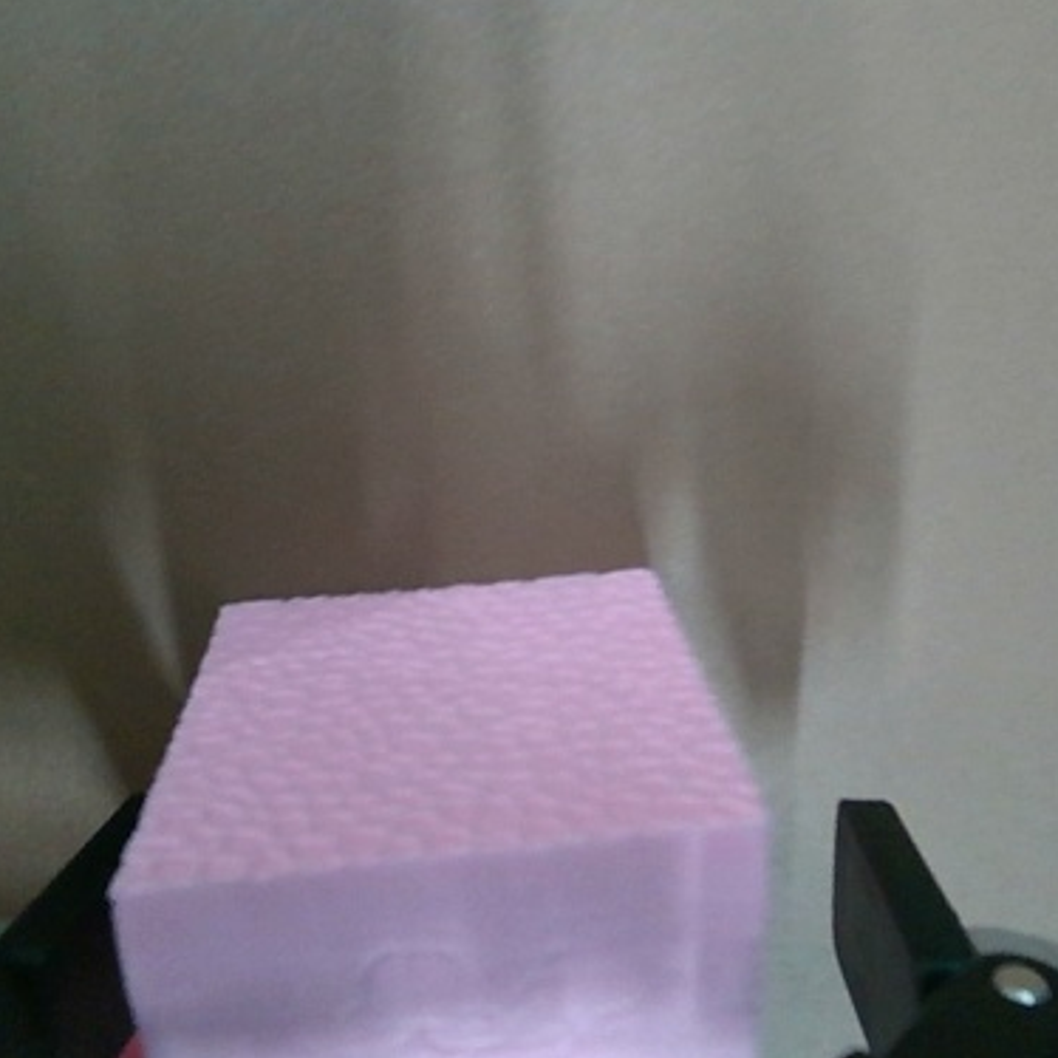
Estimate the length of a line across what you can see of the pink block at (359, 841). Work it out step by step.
True size: about 5.8 cm
Endpoints: (134, 841), (765, 841)
Apparent size = 765 - 134 = 631 px
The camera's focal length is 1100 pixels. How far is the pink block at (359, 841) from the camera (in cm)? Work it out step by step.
Depth = focal length * true size / apparent size = 1100 * 5.8 / 631 = 10.1 cm
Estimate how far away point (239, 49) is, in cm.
13.1
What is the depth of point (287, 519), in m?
0.147
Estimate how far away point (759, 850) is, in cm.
10.1
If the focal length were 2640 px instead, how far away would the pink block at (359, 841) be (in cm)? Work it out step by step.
Depth = focal length * true size / apparent size = 2640 * 5.8 / 631 = 24.3 cm
